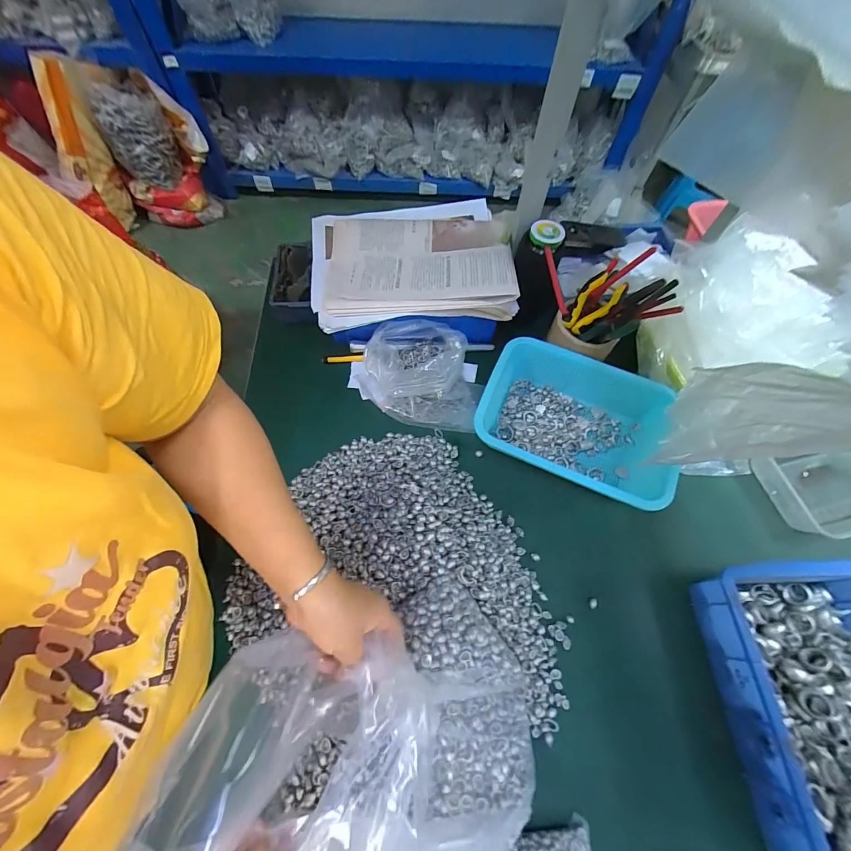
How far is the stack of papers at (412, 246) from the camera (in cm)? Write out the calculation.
Edge pixels: (311, 279), (514, 264)
Actual size ≈ 32.0 cm
Size in the image = sqrt((514 - 311)^2 + (279 - 264)^2) = 204 px
Focal length ≈ 380 px
Distance from the camera = focal length * actual size / size in the image = 380 * 32.0 / 204 = 59.6 cm
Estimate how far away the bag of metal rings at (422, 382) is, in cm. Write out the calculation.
Edge pixels: (353, 377), (465, 377)
Actual size ≈ 17.2 cm
Size in the image = 465 - 353 = 112 px
Distance from the camera = focal length * actual size / size in the image = 380 * 17.2 / 112 = 58.4 cm
